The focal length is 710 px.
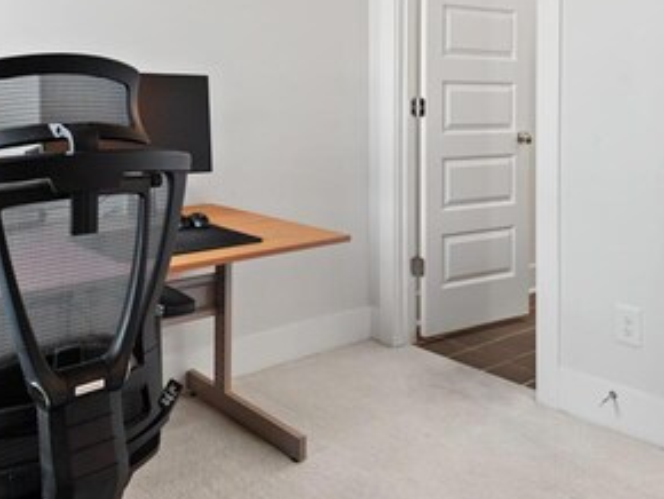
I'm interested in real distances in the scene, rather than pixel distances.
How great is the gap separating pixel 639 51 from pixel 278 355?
6.04 ft

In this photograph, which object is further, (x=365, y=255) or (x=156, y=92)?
(x=365, y=255)

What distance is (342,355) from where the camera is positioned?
3.36 m

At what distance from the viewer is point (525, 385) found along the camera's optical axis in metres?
3.18

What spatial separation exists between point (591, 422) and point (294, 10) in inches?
77.4

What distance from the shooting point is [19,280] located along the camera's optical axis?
3.65 ft

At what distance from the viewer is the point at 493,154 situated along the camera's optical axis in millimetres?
3711

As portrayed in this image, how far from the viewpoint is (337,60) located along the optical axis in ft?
10.6

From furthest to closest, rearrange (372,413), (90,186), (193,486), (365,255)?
1. (365,255)
2. (372,413)
3. (193,486)
4. (90,186)

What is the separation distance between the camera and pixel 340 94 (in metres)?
3.26

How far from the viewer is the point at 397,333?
350 centimetres

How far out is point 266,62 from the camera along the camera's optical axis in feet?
9.73

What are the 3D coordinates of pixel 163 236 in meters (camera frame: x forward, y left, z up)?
(1.30, 0.31, 0.02)

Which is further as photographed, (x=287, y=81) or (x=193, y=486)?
(x=287, y=81)

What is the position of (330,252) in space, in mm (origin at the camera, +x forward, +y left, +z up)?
(3366, 19, -3)

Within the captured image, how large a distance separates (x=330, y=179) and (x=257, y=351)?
0.83 metres

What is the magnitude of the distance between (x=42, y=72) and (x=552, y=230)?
2.13 metres

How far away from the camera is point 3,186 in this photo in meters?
1.03

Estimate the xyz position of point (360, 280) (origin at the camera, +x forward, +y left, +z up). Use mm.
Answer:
(3527, -119, -131)

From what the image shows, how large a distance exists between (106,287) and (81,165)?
0.26m

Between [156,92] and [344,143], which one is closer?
[156,92]

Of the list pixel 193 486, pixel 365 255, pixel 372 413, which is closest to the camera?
pixel 193 486

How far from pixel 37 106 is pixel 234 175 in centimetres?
170
